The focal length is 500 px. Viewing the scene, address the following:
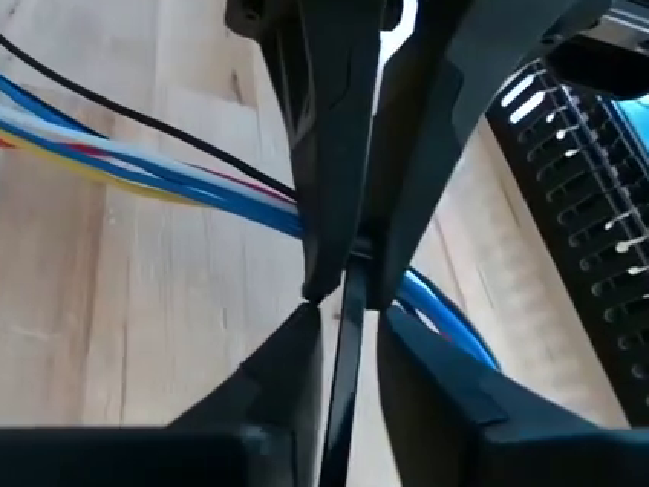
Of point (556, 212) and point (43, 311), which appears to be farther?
point (556, 212)

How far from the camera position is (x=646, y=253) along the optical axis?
9.48 inches

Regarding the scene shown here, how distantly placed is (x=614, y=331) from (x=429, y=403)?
21.5cm

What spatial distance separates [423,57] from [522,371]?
0.531ft

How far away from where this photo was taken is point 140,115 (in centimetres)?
17.3

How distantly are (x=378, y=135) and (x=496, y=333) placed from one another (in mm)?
141

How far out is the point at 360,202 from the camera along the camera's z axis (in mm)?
102

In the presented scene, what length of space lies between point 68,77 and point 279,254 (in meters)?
0.095

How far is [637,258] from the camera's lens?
0.796 ft

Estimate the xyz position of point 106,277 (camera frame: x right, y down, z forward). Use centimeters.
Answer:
(-6.3, 1.0, 14.0)

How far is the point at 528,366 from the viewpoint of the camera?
0.729ft

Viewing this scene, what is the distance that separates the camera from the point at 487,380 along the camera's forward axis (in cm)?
7.1

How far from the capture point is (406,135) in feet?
0.338

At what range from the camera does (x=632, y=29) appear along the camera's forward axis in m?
0.125

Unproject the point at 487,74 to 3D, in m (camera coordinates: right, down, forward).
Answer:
(0.033, -0.034, 0.102)

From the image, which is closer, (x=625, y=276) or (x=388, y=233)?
(x=388, y=233)
